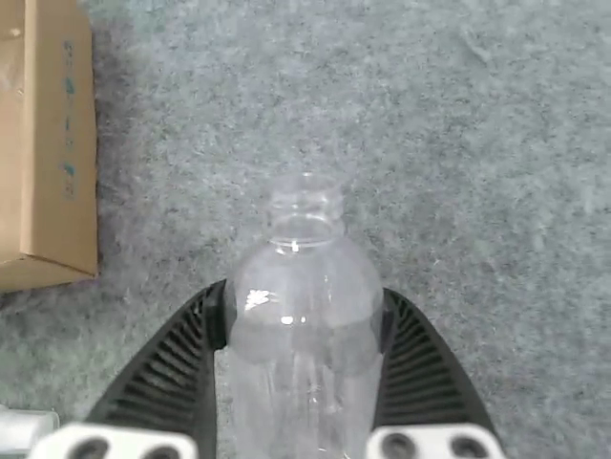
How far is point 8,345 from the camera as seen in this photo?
210mm

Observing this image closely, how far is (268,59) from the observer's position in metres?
0.258

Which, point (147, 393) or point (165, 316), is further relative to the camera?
point (165, 316)

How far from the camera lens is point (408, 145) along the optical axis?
9.22 inches

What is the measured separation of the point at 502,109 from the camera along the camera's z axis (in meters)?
0.239

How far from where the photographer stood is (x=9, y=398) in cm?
20.2

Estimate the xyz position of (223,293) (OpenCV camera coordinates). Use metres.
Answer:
(-0.027, 0.019, 0.129)

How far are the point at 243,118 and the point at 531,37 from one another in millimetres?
175

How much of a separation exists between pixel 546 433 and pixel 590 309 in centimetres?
6.0

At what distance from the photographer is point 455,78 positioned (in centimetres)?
24.6

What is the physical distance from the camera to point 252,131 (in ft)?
0.794

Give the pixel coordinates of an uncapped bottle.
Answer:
[305, 245]

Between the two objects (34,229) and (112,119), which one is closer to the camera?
(34,229)

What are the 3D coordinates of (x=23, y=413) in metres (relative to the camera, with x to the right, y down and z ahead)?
(-0.133, 0.084, 0.196)

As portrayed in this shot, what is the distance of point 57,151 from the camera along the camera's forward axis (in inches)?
7.69

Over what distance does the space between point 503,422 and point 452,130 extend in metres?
0.146

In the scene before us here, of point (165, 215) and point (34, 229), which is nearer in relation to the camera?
point (34, 229)

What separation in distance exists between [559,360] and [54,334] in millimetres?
238
